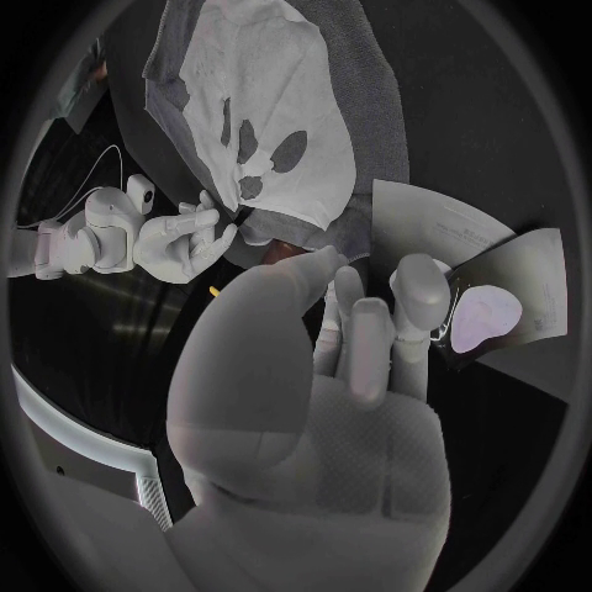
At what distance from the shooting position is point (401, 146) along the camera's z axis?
7.5 cm

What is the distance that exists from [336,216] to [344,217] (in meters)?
0.012

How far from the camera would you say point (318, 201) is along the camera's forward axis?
0.150m

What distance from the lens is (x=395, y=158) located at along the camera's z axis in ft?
0.274

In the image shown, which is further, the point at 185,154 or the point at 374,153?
the point at 185,154

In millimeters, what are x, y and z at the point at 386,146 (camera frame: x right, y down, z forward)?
(57, -78, 81)

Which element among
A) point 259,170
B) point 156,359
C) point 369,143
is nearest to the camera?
point 369,143

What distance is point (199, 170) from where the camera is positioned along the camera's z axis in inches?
8.59

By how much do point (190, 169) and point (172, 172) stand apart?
0.357 ft

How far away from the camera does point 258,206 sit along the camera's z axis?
21.0 centimetres

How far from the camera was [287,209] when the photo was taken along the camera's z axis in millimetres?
184

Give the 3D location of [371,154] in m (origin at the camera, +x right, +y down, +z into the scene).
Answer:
(0.051, -0.079, 0.091)

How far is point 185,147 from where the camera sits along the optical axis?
7.07 inches

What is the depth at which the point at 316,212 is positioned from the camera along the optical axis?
0.520 feet

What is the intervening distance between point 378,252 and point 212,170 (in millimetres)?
230

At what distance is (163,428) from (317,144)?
1.595 metres

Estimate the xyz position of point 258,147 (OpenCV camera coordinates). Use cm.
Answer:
(-3.9, -11.8, 13.5)

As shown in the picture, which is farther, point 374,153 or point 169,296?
point 169,296

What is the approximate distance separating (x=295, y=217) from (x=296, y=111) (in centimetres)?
10.3

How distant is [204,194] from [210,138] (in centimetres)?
11.3

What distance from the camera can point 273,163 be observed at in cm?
14.4

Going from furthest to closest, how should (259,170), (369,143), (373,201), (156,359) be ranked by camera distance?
(156,359)
(259,170)
(373,201)
(369,143)

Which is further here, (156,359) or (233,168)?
(156,359)
